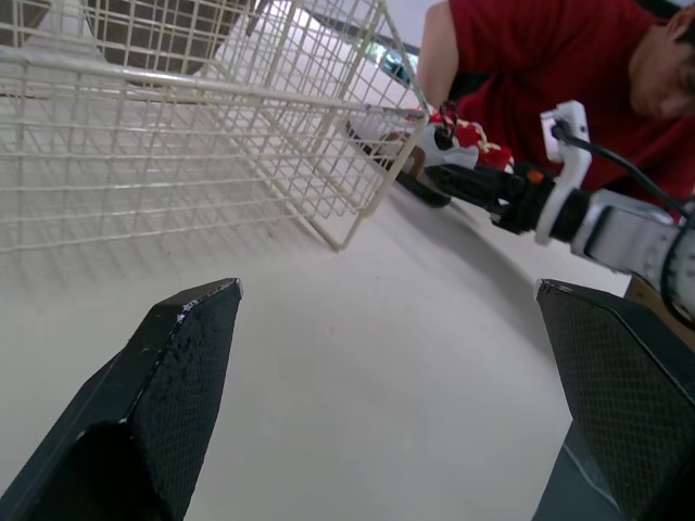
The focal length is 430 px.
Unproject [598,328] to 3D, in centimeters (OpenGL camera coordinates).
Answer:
(4.4, -1.3, -7.6)

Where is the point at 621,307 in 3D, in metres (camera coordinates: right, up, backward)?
(0.047, -0.009, -0.074)

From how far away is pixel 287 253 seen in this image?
25.8 centimetres

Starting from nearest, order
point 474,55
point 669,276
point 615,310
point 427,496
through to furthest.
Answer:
point 615,310, point 427,496, point 669,276, point 474,55

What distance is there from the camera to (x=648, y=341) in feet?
0.217

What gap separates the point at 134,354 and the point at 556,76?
3.145 ft

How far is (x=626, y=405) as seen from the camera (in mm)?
69

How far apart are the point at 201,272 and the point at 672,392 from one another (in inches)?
7.73

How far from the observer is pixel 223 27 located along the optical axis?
303mm

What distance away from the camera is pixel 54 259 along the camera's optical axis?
180 millimetres

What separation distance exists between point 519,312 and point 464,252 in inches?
2.62

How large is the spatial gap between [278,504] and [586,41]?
0.939 m

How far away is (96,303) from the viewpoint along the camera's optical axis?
0.571 feet

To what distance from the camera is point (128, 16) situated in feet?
0.803

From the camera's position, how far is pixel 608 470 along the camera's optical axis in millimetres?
72

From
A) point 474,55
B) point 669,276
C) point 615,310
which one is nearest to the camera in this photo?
point 615,310

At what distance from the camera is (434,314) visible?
281 mm

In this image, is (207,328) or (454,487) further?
(454,487)

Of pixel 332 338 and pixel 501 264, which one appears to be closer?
pixel 332 338

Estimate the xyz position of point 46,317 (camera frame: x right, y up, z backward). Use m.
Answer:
(-0.116, -0.023, -0.160)

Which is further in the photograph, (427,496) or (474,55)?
(474,55)

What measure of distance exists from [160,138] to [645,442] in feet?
0.954
